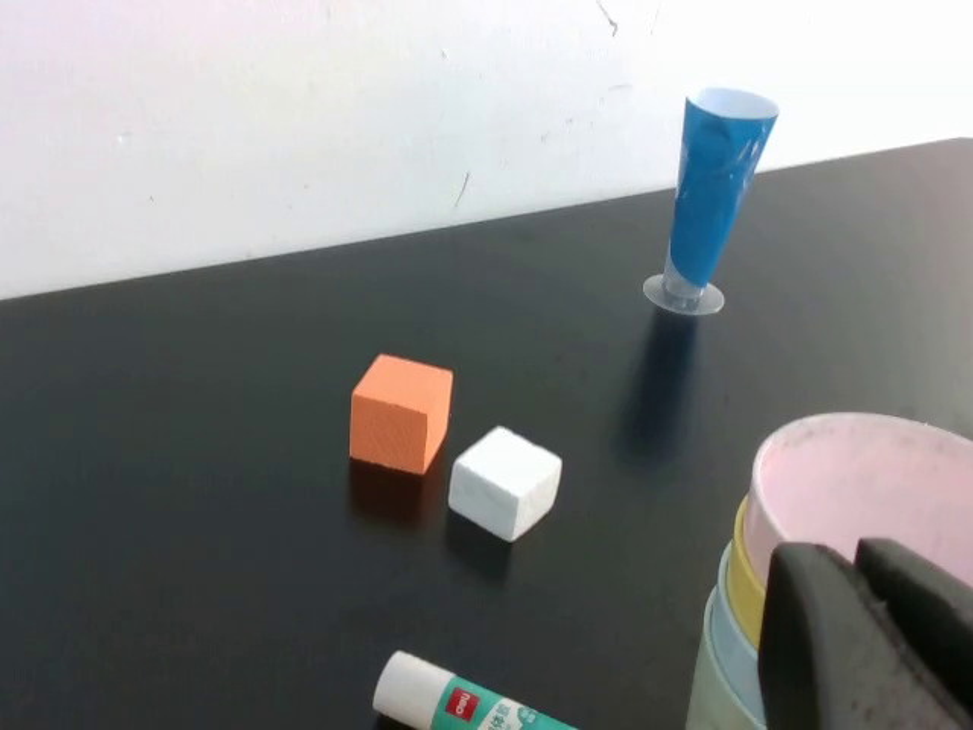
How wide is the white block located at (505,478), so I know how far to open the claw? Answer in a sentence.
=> The real-world width of the white block located at (505,478) is close to 4.6 cm.
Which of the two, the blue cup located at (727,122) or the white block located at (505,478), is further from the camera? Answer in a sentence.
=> Between the blue cup located at (727,122) and the white block located at (505,478), the one lying at greater depth is the blue cup.
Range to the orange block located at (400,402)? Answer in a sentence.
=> The z-distance from the camera to the orange block located at (400,402) is 40.4 cm.
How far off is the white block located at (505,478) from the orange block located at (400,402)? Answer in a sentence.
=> The straight-line distance between the orange block located at (400,402) and the white block located at (505,478) is 6.0 cm.
